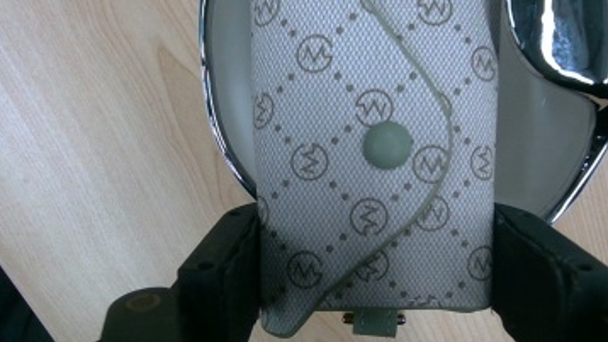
- How wide is the snap button at column 388, row 143 where the fingers would close on it?
- 0.4 inches
- How far away does the snap button at column 388, row 143 sit from the point where this was shot?
- 3.1 inches
- Work out how far the grey patterned key pouch at column 365, row 162 is from the camera's viewpoint.
- 3.2 inches
